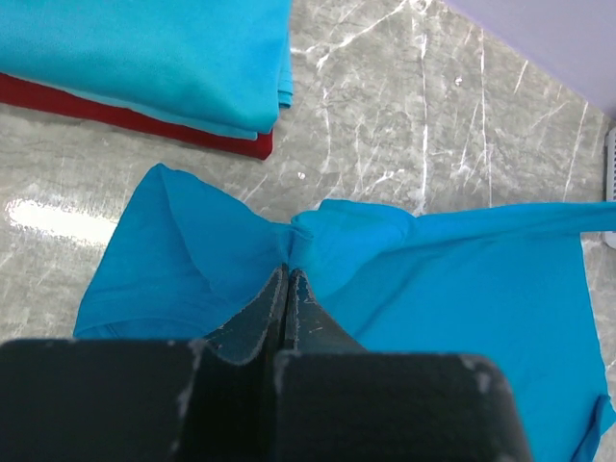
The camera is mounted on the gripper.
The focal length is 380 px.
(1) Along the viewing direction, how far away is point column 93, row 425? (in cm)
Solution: ~2.9cm
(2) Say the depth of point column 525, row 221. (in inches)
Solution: ~18.0in
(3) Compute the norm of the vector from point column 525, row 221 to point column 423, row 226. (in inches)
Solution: ~6.6in
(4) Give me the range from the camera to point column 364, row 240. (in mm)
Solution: ~312mm
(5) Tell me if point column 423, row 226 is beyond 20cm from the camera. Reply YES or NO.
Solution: YES
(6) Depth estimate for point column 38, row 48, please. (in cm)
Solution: ~19.8cm
